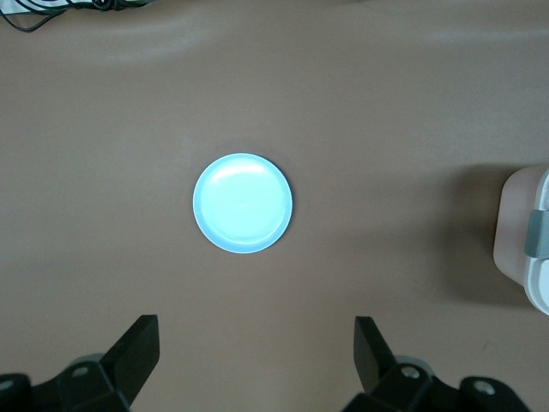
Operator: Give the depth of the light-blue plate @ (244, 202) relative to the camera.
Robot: Somewhere near 62.5cm.
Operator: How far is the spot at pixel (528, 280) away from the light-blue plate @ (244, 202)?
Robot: That's roughly 45.8cm.
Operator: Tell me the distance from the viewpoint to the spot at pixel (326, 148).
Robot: Around 60.7cm.
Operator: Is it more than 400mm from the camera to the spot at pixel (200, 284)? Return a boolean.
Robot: true
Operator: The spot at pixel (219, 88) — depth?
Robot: Somewhere near 61.3cm.
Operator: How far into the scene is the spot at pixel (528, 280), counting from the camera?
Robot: Looks like 45.8cm.
